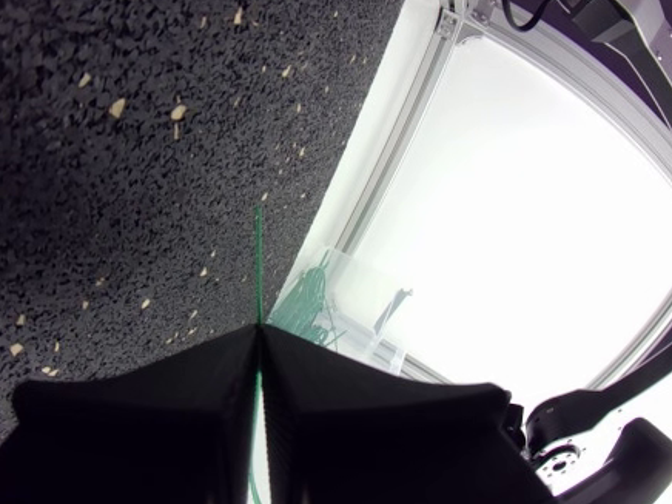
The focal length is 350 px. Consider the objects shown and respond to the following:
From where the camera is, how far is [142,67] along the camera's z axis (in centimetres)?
6.1

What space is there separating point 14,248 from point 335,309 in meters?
0.433

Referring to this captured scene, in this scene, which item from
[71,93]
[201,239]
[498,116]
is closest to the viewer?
[71,93]

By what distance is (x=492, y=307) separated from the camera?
2.316 feet

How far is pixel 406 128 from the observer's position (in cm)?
58.6

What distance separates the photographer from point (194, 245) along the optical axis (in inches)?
5.25

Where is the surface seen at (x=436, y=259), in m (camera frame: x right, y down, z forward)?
(0.211, 0.017, 0.709)

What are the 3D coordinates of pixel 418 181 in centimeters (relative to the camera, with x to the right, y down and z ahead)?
(16.2, -13.3, 65.6)

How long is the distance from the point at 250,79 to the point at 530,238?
26.14 inches

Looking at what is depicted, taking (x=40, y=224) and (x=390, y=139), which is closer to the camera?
(x=40, y=224)

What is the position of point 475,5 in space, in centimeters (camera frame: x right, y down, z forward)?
(24.1, -37.1, 41.6)

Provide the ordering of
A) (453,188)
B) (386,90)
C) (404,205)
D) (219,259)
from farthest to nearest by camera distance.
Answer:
(404,205), (453,188), (386,90), (219,259)

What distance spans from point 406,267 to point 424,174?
0.201 meters

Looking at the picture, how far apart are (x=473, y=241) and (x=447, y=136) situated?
208mm

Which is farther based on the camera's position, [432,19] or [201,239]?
[432,19]

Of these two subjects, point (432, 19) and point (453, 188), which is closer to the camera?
point (432, 19)

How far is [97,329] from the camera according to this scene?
9.7 cm

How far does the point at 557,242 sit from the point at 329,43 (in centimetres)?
64.6

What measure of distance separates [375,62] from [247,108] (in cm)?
15.3

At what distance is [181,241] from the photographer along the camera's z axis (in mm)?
122

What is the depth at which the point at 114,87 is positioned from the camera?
0.187 feet

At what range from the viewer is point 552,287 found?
25.07 inches

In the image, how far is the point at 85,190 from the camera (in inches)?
2.57
